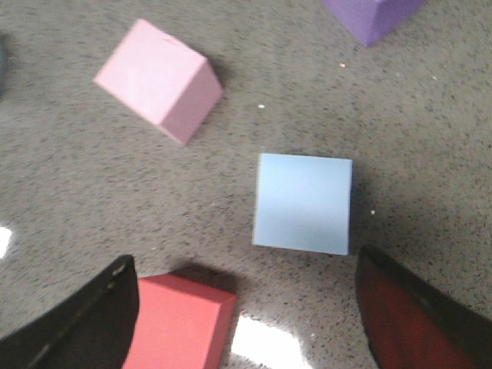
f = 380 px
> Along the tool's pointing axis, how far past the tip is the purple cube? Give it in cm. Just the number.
20.5
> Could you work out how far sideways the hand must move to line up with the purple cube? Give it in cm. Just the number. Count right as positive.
8.8
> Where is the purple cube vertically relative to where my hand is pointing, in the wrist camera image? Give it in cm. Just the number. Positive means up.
8.0
